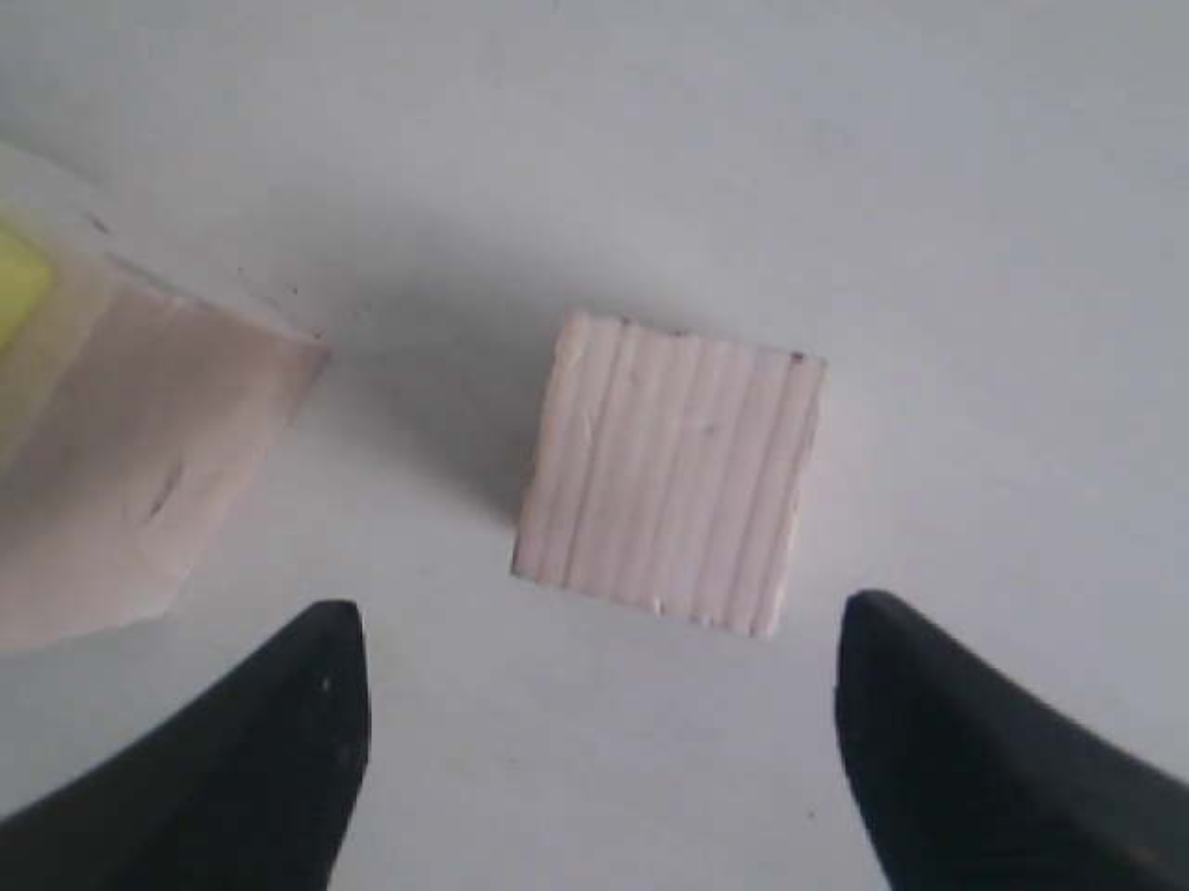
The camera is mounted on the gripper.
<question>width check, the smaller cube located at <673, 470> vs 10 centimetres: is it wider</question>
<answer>nope</answer>
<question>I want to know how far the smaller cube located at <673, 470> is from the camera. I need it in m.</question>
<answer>0.161 metres</answer>
